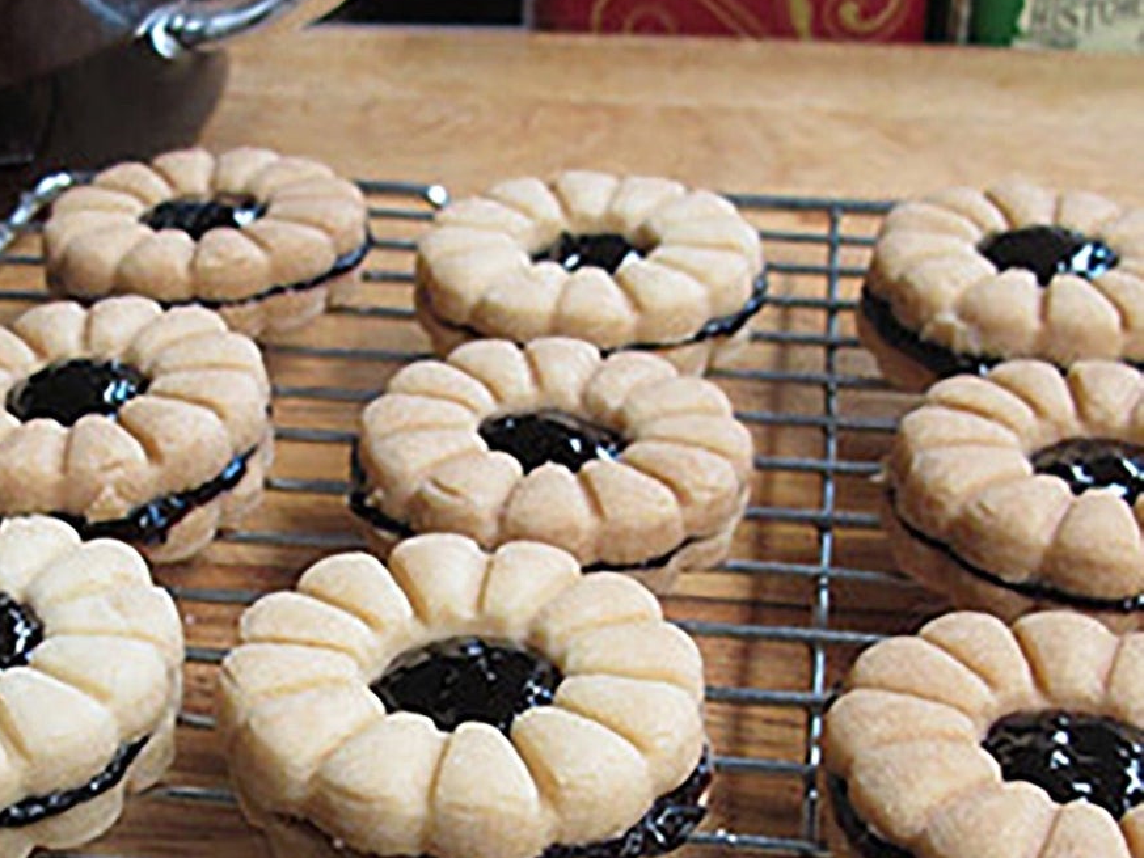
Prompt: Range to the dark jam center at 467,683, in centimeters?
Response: 33

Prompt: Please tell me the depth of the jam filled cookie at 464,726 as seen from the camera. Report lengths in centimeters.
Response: 32

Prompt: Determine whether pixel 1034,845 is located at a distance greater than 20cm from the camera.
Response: Yes

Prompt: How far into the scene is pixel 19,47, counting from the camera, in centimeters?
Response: 43

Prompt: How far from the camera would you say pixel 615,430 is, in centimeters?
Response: 38

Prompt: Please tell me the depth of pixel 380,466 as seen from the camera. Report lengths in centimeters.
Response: 37

